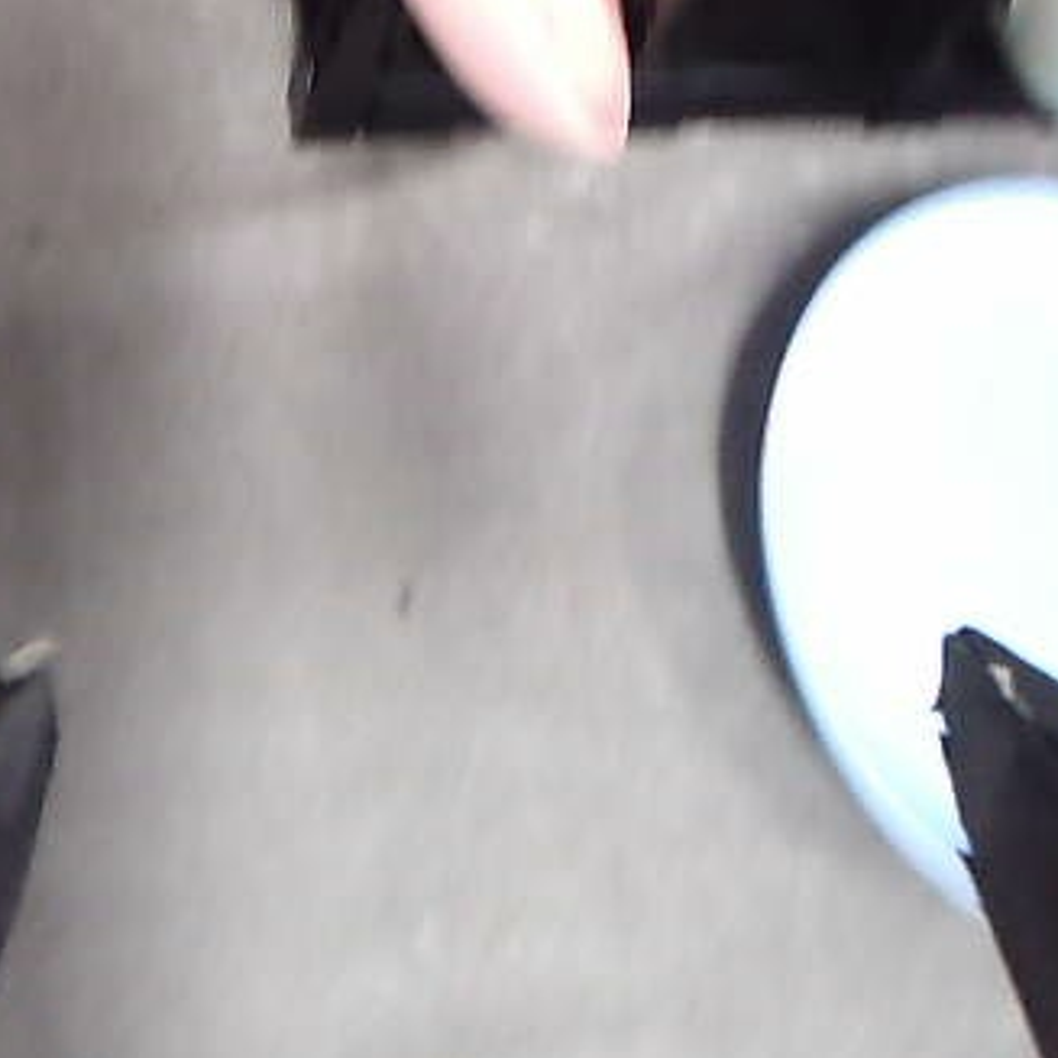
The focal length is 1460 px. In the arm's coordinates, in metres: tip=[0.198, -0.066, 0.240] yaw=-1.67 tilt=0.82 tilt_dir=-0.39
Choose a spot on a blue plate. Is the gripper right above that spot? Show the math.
Blue plate: at (1053, 438)
Spot straight below the gripper: (206, 865)
Offset right in the image ≈ 0.230 m
Offset up in the image ≈ 0.118 m
Image right, in the arm's axes = (cos(yaw), sin(yaw)) = (cos(-1.67), sin(-1.67)) = (-0.099, -0.995)
Image up, in the arm's axes = (-sin(yaw), cos(yaw)) = (0.995, -0.099)
Move = offset right × image right + offset up × image up = 0.230 × (-0.099, -0.995) + 0.118 × (0.995, -0.099) = (0.095, -0.241) m
Target = tip + move = (0.198, -0.066) + (0.095, -0.241) = (0.293, -0.307) m
Distance to move = √(0.095² + (-0.241)²) = 0.259 m
Lined up (within 0.02 m)? 0.259 ≥ 0.02, so no
